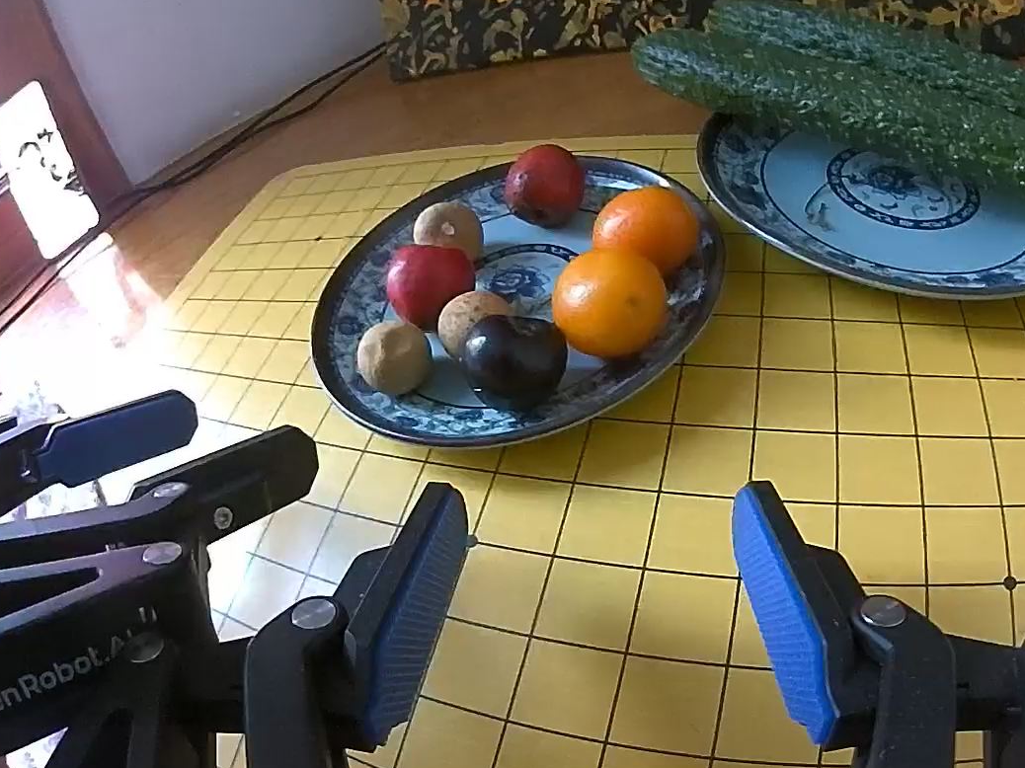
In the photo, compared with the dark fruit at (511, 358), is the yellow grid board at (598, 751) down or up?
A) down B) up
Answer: A
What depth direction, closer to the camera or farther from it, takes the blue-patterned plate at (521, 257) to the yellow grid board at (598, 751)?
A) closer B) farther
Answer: A
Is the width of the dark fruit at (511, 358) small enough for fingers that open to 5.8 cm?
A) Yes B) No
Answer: A
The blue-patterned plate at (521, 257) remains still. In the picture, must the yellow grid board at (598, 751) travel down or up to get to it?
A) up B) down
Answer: A
